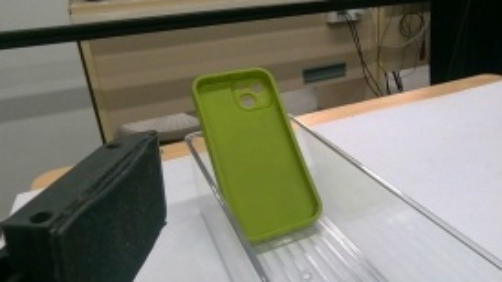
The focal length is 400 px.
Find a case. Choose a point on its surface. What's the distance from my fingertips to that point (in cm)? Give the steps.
Where the fingertips would meet: pixel (335, 148), depth: about 11.4 cm
Case: pixel (257, 154), depth: about 34.1 cm
Ahead = object depth - fingertip depth = 34.1 - 11.4 = 22.7 cm
Right of the fingertips: about -4.7 cm
Down from the fingertips: about 2.1 cm
Total distance = sqrt(ahead^2 + right^2 + down^2) = sqrt(22.7^2 + (-4.7)^2 + 2.1^2) = 23.3 cm
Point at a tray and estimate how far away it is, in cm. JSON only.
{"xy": [389, 268], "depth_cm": 26.7}
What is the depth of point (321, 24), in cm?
161.6
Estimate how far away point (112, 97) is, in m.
1.37
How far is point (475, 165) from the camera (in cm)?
41.2
